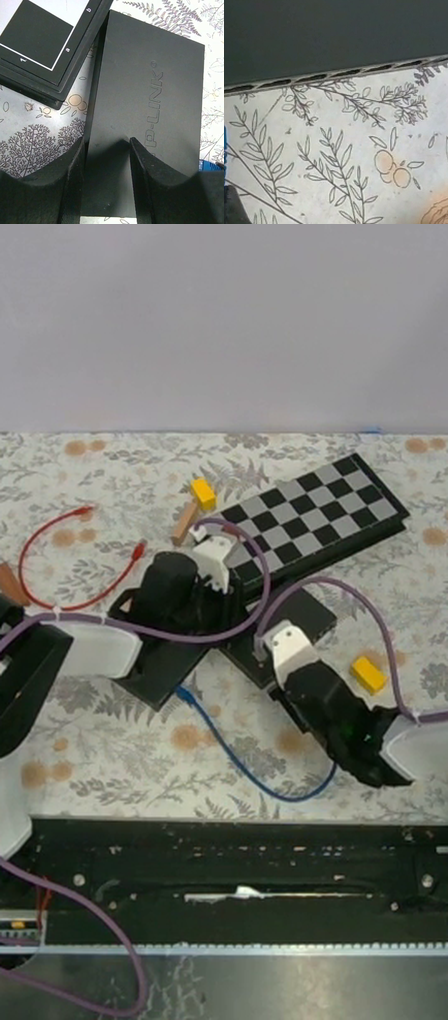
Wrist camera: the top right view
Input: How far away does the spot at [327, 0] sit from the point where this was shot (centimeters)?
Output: 15.9 cm
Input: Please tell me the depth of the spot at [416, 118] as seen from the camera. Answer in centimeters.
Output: 20.3 cm
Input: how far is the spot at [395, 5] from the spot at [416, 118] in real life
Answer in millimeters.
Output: 52 mm
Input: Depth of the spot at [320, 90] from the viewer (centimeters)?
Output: 18.2 cm
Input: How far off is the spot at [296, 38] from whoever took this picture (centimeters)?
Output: 15.1 cm
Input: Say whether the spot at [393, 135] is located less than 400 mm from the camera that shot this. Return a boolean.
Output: True
